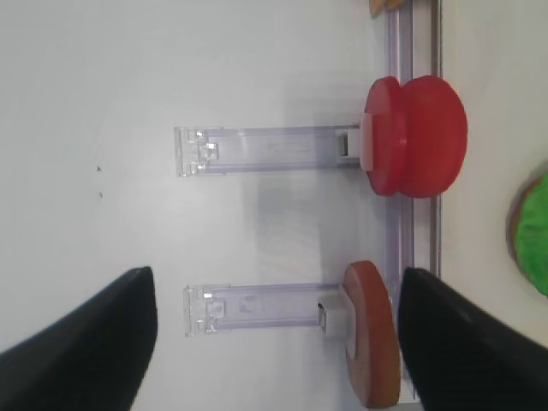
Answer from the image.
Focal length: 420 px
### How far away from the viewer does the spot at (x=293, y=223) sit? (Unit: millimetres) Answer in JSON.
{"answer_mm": 339}

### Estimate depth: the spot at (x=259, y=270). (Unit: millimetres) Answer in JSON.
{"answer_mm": 341}

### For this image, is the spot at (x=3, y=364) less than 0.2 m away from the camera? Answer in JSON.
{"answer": true}

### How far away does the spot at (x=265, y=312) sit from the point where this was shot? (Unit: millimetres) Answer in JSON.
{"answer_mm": 343}

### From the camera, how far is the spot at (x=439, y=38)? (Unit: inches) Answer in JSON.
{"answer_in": 12.9}

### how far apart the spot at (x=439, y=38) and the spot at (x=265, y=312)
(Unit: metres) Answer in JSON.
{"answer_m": 0.257}

